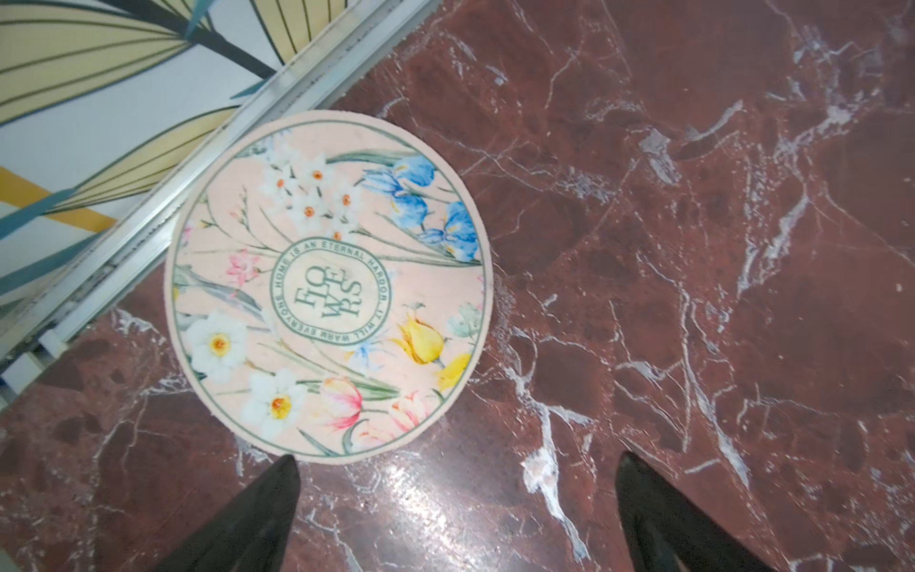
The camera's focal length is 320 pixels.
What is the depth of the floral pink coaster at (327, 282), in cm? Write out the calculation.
True span ≈ 17.6 cm
Edge pixels: (169, 250), (488, 322)
Span in the image = √((488 - 169)² + (322 - 250)²) = 327 px
Depth = focal length × true span / span in the image = 320 × 17.6 / 327 = 17.2 cm
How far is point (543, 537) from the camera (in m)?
0.184
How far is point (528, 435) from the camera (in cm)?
18.3
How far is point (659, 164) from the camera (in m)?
0.183
